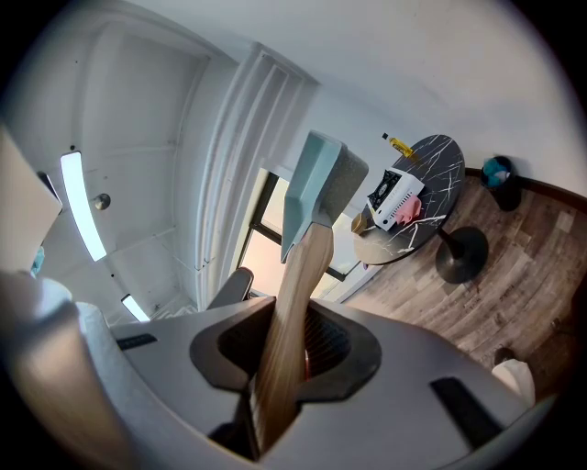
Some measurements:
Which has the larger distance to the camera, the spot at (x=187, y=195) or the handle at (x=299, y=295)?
The spot at (x=187, y=195)

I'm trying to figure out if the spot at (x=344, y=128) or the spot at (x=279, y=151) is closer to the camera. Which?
The spot at (x=344, y=128)

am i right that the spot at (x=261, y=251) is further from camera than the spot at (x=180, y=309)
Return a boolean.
False

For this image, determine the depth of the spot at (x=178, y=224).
7.4 feet

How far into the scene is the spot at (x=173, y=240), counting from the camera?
8.3 feet

